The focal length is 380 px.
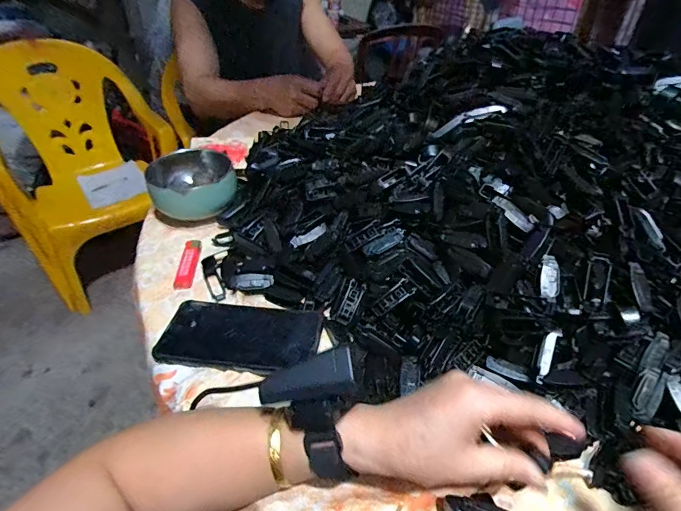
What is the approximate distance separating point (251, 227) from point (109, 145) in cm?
150.2

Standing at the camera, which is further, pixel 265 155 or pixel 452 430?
pixel 265 155

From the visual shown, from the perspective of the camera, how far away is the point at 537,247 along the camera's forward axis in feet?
1.222

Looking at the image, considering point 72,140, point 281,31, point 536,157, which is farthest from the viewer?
point 72,140

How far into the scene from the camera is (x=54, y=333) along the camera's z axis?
4.316 feet

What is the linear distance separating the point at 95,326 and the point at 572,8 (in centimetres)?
281.5

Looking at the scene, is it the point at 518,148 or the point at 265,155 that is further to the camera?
the point at 265,155

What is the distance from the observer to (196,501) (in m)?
0.267

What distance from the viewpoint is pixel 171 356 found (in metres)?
0.384

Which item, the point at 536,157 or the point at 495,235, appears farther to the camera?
the point at 536,157

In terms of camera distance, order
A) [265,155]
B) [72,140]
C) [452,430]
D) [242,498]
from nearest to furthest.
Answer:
[452,430] < [242,498] < [265,155] < [72,140]

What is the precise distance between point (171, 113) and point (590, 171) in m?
1.422

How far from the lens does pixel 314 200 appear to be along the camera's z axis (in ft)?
1.647

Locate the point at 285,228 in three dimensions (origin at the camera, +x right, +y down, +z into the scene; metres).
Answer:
(-0.070, -0.034, 0.480)

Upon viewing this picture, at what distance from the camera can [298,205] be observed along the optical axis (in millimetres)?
508

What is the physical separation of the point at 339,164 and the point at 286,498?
1.265 feet

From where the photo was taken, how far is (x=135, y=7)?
2044 mm

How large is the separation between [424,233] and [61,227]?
4.303 feet

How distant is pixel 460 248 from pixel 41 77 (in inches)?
63.33

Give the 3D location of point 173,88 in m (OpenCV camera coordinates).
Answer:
(-0.598, -0.598, 1.368)

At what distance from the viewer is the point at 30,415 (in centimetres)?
117.8

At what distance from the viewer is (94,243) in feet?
4.253

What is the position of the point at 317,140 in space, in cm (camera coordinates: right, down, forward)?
(-3.3, -16.3, 54.2)
